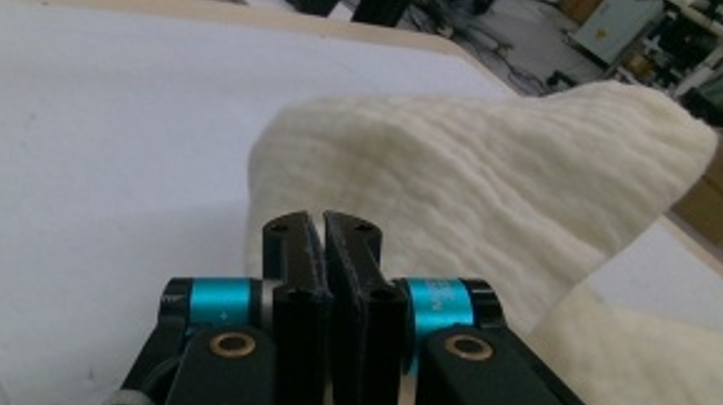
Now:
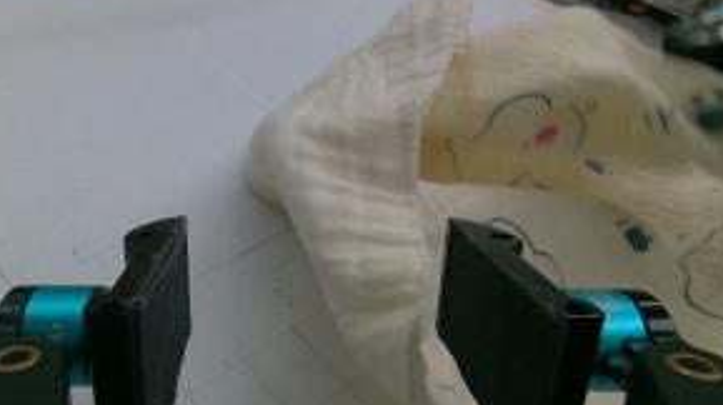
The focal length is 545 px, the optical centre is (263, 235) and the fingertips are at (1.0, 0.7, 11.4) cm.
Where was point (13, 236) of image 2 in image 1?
[23, 339]
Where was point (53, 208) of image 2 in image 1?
[74, 308]
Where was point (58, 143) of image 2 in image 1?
[90, 218]
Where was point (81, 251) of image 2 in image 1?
[98, 374]
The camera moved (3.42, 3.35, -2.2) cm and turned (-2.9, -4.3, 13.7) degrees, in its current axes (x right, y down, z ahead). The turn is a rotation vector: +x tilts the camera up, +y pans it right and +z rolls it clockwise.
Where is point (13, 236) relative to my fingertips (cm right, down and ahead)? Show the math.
Match in image 1: (23, 339)
Lens distortion: small
With the camera's turn undone = (23, 339) rotated by (2.9, 4.3, -13.7) degrees = (99, 355)
Disparity in y = 355 - 236 = 119 px
Pixels from centre = 355 - 235 = 120 px
Depth = (focal length * move down - pixels from centre * move ahead) / disparity = (545 * 3.35 - 120 * (-2.2)) / 119 = (1825.75 - (-264)) / 119 = 2089.75 / 119 = 17.6 cm
Right of the camera = (x - centre x) * depth / focal length = (13 - 263) * 17.6 / 545 = -8.1 cm
Down from the camera = (y - centre y) * depth / focal length = (236 - 235) * 17.6 / 545 = 0.0 cm
Offset = (right, down, depth) - fingertips = (-8.1, 0.0, 17.6) - (1.0, 0.7, 11.4) = (-9.1, -0.7, 6.2) cm
Between the fingers? no
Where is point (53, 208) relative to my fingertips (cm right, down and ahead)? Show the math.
Match in image 1: (74, 308)
Lens distortion: small
With the camera's turn undone = (74, 308) rotated by (2.9, 4.3, -13.7) degrees = (138, 316)
Disparity in y = 316 - 208 = 108 px
Pixels from centre = 316 - 235 = 81 px
Depth = (focal length * move down - pixels from centre * move ahead) / disparity = (545 * 3.35 - 81 * (-2.2)) / 108 = (1825.75 - (-178.2)) / 108 = 2003.95 / 108 = 18.6 cm
Right of the camera = (x - centre x) * depth / focal length = (53 - 263) * 18.6 / 545 = -7.2 cm
Down from the camera = (y - centre y) * depth / focal length = (208 - 235) * 18.6 / 545 = -0.9 cm
Offset = (right, down, depth) - fingertips = (-7.2, -0.9, 18.6) - (1.0, 0.7, 11.4) = (-8.2, -1.6, 7.2) cm
Between the fingers? no
